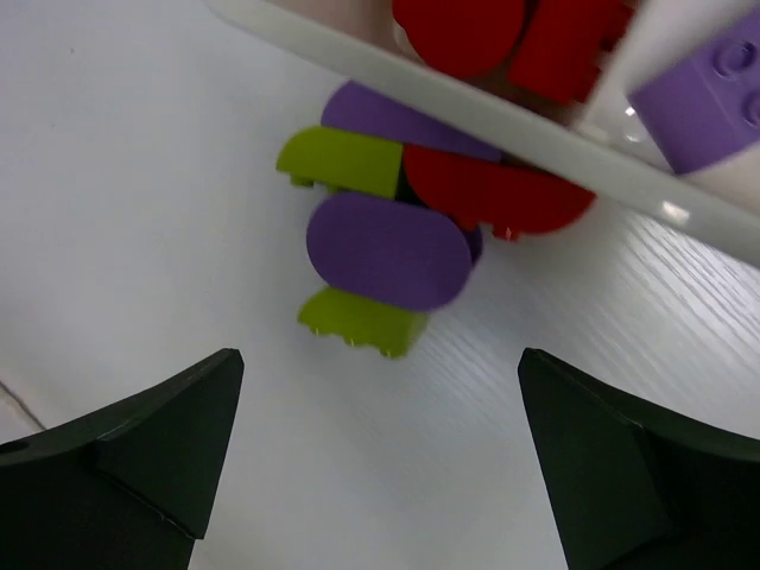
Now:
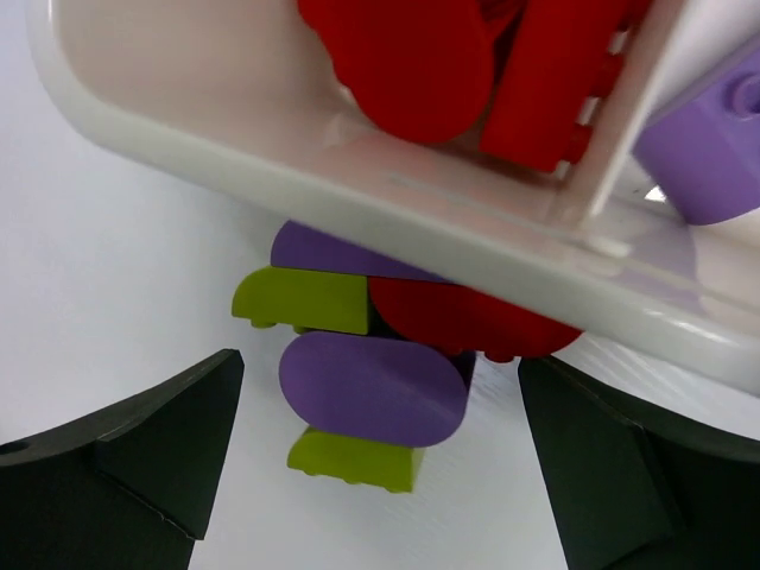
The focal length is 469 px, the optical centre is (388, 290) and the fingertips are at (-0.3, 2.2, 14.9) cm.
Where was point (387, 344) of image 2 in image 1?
[410, 210]
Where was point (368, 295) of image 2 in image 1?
[402, 162]
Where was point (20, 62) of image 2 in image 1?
out of view
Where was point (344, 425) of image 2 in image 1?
[357, 285]
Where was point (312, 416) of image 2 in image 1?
[330, 273]
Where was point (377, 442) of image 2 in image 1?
[383, 304]
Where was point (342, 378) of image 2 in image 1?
[364, 238]
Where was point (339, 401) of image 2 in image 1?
[356, 261]
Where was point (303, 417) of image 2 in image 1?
[321, 274]
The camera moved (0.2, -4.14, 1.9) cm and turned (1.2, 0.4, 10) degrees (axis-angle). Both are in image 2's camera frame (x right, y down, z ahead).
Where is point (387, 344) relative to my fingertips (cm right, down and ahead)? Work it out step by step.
In image 1: (410, 210)
Lens distortion: small
Corrected for the turn = (410, 210) rotated by (-1.2, -0.4, -10) degrees = (393, 218)
Shift in y = 218 - 344 = -126 px
Pixels from centre = 218 - 290 = -72 px
Depth = (focal length * move down - pixels from centre * move ahead) / shift = (469 * (-4.14) - (-72) * 1.9) / (-126) = (-1941.66 - (-136.8)) / (-126) = -1804.86 / (-126) = 14.3 cm
Right of the camera = (x - centre x) * depth / focal length = (387 - 388) * 14.3 / 469 = 0.0 cm
Down from the camera = (y - centre y) * depth / focal length = (344 - 290) * 14.3 / 469 = 1.6 cm
Offset = (right, down, depth) - fingertips = (0.0, 1.6, 14.3) - (-0.3, 2.2, 14.9) = (0.3, -0.6, -0.6) cm
Between the fingers? yes
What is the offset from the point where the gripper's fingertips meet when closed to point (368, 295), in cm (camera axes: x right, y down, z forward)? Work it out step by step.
In image 1: (402, 162)
Lens distortion: small
Corrected for the turn = (402, 162) rotated by (-1.2, -0.4, -10) degrees = (377, 172)
Shift in y = 172 - 295 = -123 px
Pixels from centre = 172 - 290 = -118 px
Depth = (focal length * move down - pixels from centre * move ahead) / shift = (469 * (-4.14) - (-118) * 1.9) / (-123) = (-1941.66 - (-224.2)) / (-123) = -1717.46 / (-123) = 14.0 cm
Right of the camera = (x - centre x) * depth / focal length = (368 - 388) * 14.0 / 469 = -0.6 cm
Down from the camera = (y - centre y) * depth / focal length = (295 - 290) * 14.0 / 469 = 0.1 cm
Offset = (right, down, depth) - fingertips = (-0.6, 0.1, 14.0) - (-0.3, 2.2, 14.9) = (-0.3, -2.1, -0.9) cm
Between the fingers? no
